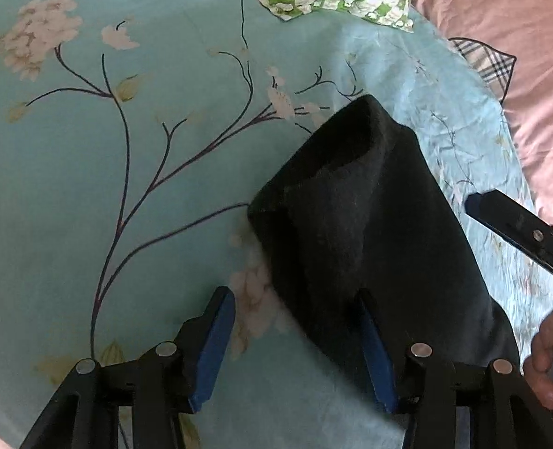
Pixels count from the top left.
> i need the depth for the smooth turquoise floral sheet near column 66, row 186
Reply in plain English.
The smooth turquoise floral sheet near column 66, row 186 lies at roughly 9.4 centimeters from the camera.
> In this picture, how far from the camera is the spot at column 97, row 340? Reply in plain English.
The picture puts the spot at column 97, row 340 at a depth of 8.4 centimeters.
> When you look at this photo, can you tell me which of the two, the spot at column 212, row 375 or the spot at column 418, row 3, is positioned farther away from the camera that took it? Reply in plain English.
Between the spot at column 212, row 375 and the spot at column 418, row 3, the more distant from the lens is the spot at column 418, row 3.
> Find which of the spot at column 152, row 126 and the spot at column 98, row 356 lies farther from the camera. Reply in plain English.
Between the spot at column 98, row 356 and the spot at column 152, row 126, the one that lies farther from the camera is the spot at column 152, row 126.
